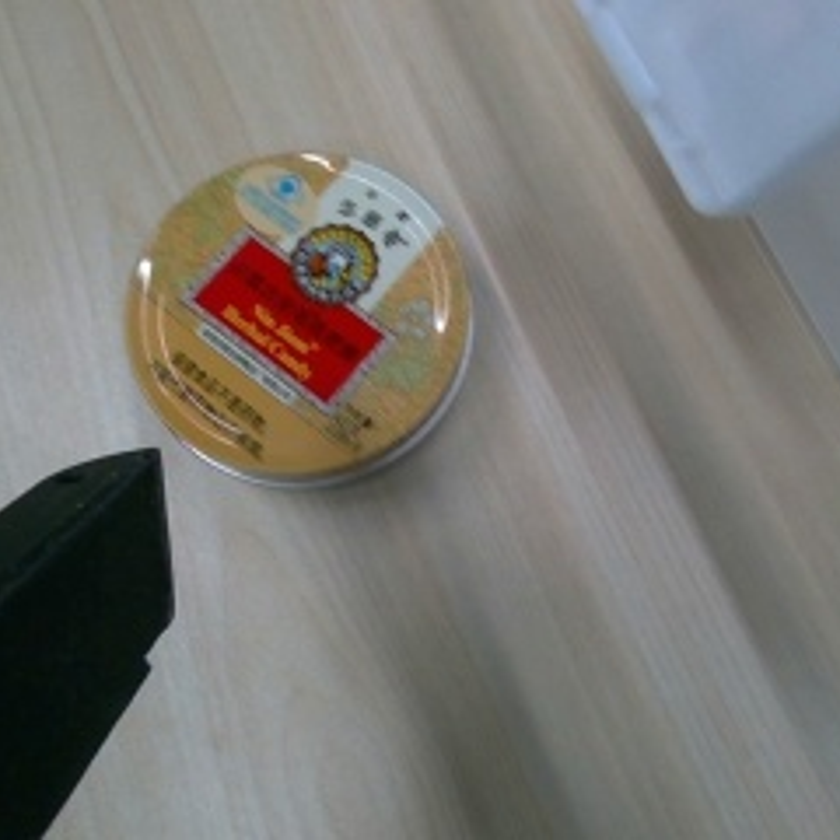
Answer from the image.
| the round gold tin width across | 3 in |
